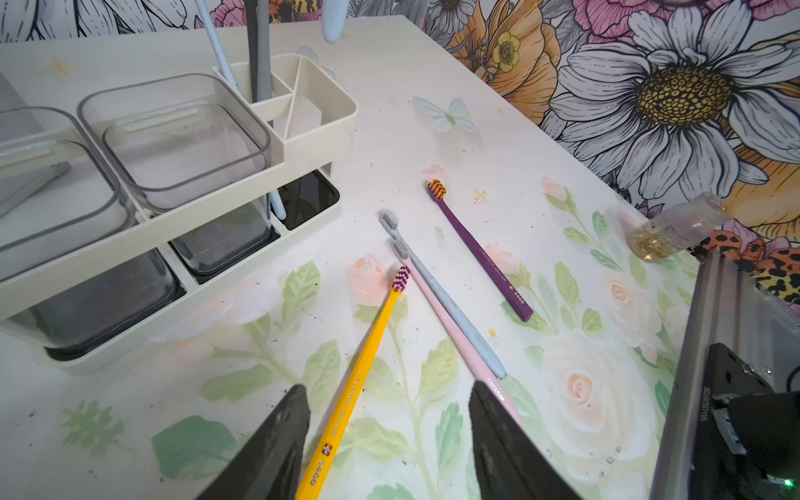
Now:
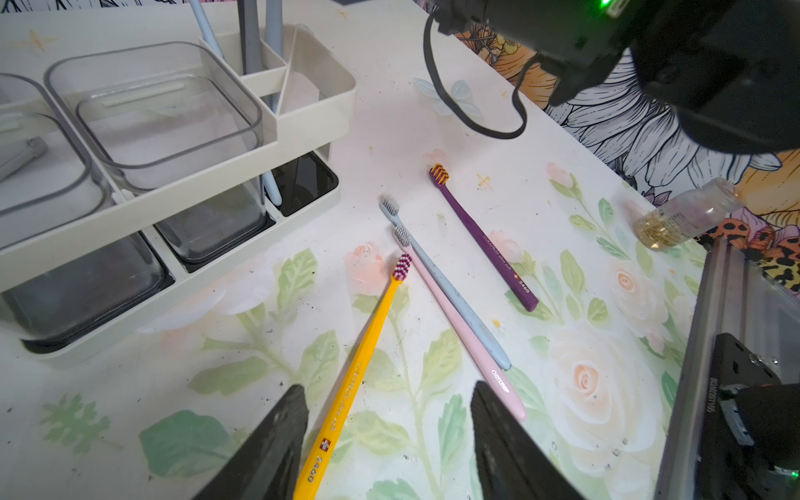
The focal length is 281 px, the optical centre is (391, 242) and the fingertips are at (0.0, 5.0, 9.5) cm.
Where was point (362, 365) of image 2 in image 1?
[362, 373]
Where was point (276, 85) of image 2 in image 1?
[283, 111]
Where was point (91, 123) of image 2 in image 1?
[115, 147]
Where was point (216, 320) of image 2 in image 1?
[224, 330]
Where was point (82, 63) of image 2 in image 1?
[110, 96]
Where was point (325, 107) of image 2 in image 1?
[328, 130]
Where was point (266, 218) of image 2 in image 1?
[271, 232]
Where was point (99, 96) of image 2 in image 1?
[123, 123]
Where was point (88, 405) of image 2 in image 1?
[105, 410]
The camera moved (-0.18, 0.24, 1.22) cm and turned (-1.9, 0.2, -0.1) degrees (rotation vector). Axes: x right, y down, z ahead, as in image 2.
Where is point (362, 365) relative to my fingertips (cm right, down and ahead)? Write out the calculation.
Same point in image 1: (362, 373)
Lens distortion: small
With the camera's turn undone = (362, 373) rotated by (1.9, -0.2, 0.1) degrees = (361, 362)
Disparity in y = 362 - 365 = -3 px, too small to triangulate
Depth ≈ 20.7 cm
Right of the camera ≈ -2.1 cm
Down from the camera ≈ 8.5 cm
Offset = (right, down, depth) - fingertips = (-2.1, 8.5, 20.7) - (0.0, 5.0, 9.5) = (-2.1, 3.5, 11.2) cm
If I closed now, would that point be between the fingertips? no
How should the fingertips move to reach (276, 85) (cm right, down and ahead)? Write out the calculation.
Same point in image 1: (283, 111)
Lens distortion: small
With the camera's turn undone = (283, 111) rotated by (1.9, -0.2, 0.1) degrees = (280, 99)
Disparity in y = 99 - 85 = 14 px
Pixels from centre = 99 - 242 = -143 px
Depth = (focal length * move down - pixels from centre * move ahead) / disparity = (281 * 0.24 - (-143) * 1.22) / 14 = (67.44 - (-174.46)) / 14 = 241.9 / 14 = 17.3 cm
Right of the camera ≈ -7.0 cm
Down from the camera ≈ -9.1 cm
Offset = (right, down, depth) - fingertips = (-7.0, -9.1, 17.3) - (0.0, 5.0, 9.5) = (-7.0, -14.1, 7.8) cm
If I closed now, would that point be between the fingertips? no
